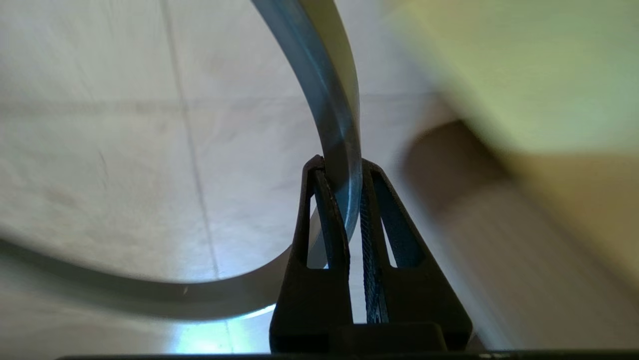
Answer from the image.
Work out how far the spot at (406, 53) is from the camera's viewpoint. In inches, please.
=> About 11.6in.
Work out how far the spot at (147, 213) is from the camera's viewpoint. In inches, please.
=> About 12.8in.
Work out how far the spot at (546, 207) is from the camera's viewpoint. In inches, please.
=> About 9.2in.
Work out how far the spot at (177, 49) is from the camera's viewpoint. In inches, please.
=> About 9.5in.
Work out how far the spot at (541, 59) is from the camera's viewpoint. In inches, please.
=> About 6.8in.
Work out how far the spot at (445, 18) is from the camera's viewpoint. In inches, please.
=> About 7.9in.
